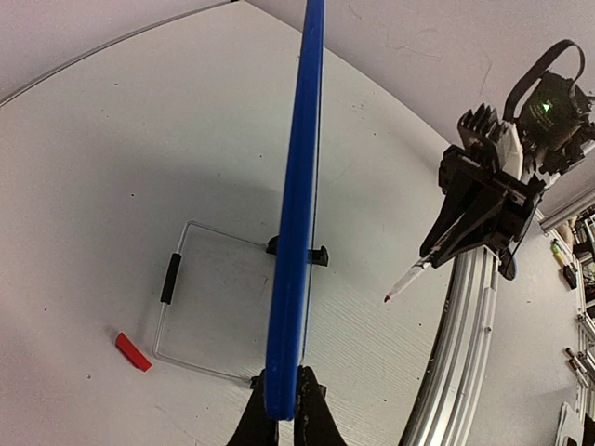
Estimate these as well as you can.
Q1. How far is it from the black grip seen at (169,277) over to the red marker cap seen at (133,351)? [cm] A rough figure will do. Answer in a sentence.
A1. The black grip seen at (169,277) and the red marker cap seen at (133,351) are 8 centimetres apart.

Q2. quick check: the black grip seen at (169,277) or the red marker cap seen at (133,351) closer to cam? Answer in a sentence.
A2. Of the black grip seen at (169,277) and the red marker cap seen at (133,351), the one in front from the camera's view is the red marker cap.

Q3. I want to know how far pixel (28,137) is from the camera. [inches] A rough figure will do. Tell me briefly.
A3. Measured from the camera, pixel (28,137) is 12 inches away.

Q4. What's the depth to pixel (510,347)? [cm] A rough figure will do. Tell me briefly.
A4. The range from the camera to pixel (510,347) is 44 centimetres.

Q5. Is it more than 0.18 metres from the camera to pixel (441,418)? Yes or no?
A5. Yes

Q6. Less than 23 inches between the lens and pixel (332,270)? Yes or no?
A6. Yes

